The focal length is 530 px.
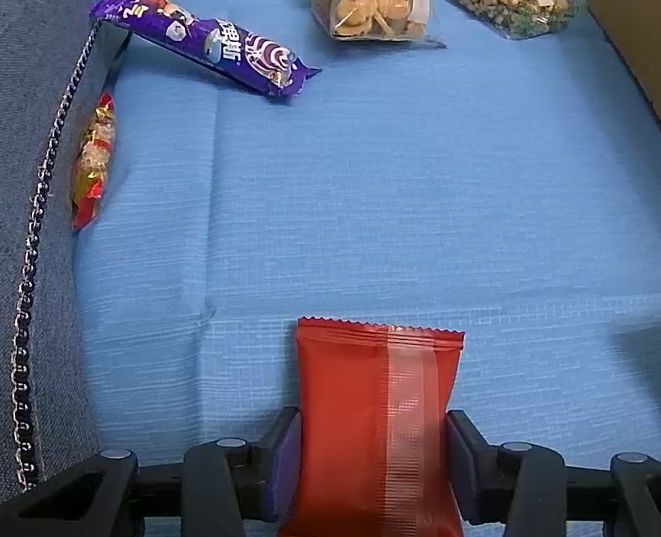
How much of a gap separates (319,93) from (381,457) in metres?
0.187

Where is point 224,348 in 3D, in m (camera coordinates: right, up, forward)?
(-0.037, -0.027, 0.182)

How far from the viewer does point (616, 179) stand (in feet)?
0.812

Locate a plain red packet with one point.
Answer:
(373,446)

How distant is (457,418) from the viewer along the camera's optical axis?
13.6cm

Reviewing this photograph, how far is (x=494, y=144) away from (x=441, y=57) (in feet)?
0.242

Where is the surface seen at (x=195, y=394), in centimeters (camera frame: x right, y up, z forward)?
(-4.6, -4.2, 17.2)

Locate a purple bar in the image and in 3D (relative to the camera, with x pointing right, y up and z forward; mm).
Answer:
(206,43), at (-61, 108, 235)

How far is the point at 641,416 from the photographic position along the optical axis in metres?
0.174

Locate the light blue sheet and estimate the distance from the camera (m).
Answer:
[427,190], 0.229 m

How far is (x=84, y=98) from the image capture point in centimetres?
22.3

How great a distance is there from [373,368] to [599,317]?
0.108 metres

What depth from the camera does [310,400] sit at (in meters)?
0.150

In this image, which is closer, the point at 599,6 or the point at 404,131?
the point at 404,131

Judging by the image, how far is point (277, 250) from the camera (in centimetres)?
20.7

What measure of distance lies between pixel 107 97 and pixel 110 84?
0.034m

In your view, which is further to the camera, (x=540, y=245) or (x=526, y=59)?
(x=526, y=59)

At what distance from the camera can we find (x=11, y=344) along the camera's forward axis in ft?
0.441

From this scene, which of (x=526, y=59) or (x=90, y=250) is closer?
(x=90, y=250)

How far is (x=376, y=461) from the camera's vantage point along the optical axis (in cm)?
13.9
